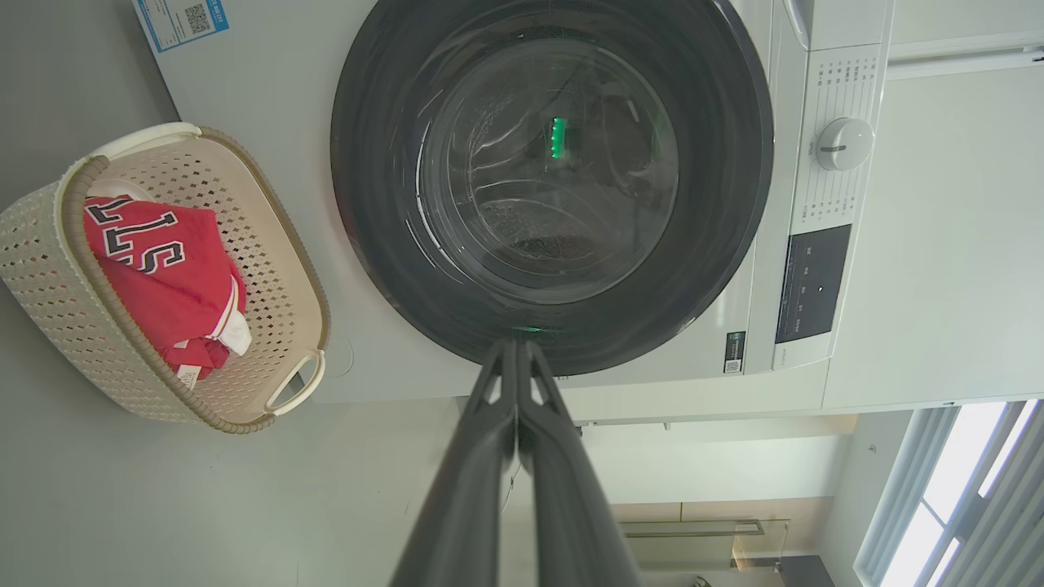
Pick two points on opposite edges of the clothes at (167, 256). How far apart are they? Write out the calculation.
Actual size: about 17.8 cm
Edges: (133, 195), (225, 362)
Size in the image = sqrt((225 - 133)^2 + (362 - 195)^2) = 191 px
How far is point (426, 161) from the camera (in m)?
0.45
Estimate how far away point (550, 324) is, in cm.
50.4
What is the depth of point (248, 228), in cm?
43.9
